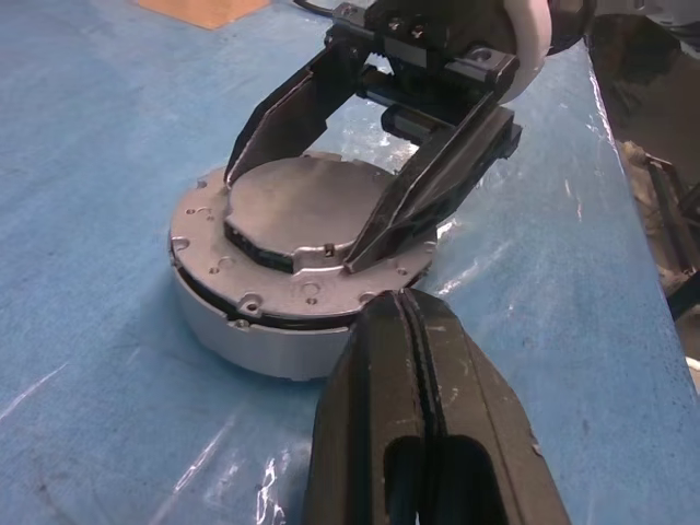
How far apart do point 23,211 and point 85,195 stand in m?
0.02

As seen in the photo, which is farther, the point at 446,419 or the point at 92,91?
the point at 92,91

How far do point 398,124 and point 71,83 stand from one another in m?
0.20

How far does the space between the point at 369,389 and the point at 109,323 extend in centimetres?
12.4

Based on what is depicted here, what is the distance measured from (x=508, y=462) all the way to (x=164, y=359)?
12.3 cm

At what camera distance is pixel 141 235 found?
182mm

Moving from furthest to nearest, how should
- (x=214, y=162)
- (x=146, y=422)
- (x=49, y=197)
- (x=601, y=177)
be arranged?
(x=601, y=177) > (x=214, y=162) > (x=49, y=197) > (x=146, y=422)

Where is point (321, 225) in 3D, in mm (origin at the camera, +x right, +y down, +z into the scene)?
(-9, -13, 134)

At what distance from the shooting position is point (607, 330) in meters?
0.20

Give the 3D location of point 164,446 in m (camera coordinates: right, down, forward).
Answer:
(-0.055, 0.054, 0.128)

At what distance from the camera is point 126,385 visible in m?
0.14

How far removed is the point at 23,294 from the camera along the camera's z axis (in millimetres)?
152

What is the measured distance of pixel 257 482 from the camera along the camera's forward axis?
4.94 inches

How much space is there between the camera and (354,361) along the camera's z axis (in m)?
0.07

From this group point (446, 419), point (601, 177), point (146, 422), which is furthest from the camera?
point (601, 177)

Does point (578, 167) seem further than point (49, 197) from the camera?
Yes

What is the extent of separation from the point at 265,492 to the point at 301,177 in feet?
0.33

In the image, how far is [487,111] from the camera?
0.451ft

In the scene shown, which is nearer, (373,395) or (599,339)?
(373,395)

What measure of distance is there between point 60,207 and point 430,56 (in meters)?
0.16

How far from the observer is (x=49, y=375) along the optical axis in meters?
0.14

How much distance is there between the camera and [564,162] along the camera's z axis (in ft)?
1.02

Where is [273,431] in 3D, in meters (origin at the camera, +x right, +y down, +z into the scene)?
(-0.024, 0.052, 0.136)
